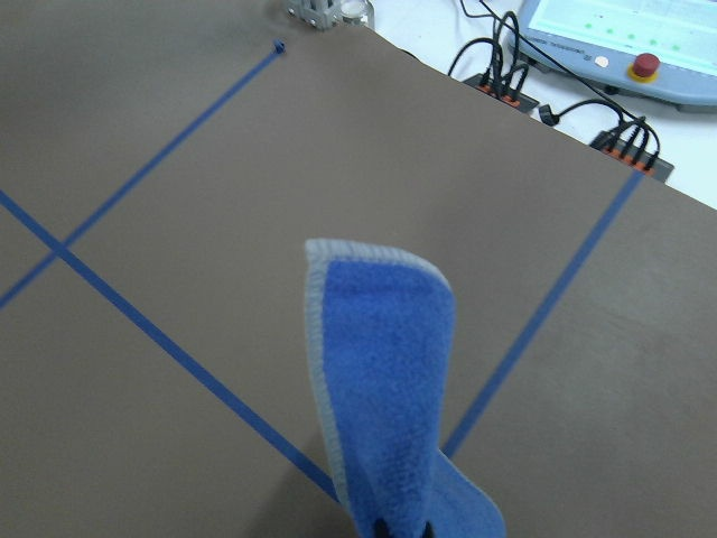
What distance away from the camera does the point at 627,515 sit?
36.7 centimetres

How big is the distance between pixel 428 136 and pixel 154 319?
0.319 m

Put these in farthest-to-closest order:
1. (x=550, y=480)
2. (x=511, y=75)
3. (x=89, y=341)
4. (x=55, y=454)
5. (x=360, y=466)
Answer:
(x=511, y=75)
(x=89, y=341)
(x=55, y=454)
(x=550, y=480)
(x=360, y=466)

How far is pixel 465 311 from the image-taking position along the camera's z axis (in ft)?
1.458

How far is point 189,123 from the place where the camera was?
0.560 meters

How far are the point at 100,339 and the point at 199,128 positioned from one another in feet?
0.794

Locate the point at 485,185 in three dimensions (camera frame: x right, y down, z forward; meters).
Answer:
(0.121, -0.079, 0.501)

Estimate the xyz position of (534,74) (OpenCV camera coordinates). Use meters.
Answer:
(0.227, -0.251, 0.673)

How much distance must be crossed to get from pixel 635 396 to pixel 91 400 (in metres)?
0.439

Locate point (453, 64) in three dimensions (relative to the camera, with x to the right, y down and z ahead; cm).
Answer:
(12.8, -27.8, 71.0)

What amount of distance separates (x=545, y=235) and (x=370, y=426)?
36.5cm

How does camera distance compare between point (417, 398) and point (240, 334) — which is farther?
point (240, 334)

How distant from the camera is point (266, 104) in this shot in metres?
0.565

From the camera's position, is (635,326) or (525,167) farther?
(525,167)

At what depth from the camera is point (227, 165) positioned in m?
0.531

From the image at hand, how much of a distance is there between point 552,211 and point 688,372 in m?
0.174

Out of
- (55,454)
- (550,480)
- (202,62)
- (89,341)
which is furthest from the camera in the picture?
(202,62)

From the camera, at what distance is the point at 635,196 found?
0.485 m

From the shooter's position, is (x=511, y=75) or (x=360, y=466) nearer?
(x=360, y=466)

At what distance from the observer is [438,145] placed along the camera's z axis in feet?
1.725

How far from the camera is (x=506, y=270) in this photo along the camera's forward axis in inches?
18.07

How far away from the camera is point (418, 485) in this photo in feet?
0.484

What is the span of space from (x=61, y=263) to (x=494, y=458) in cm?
42.4
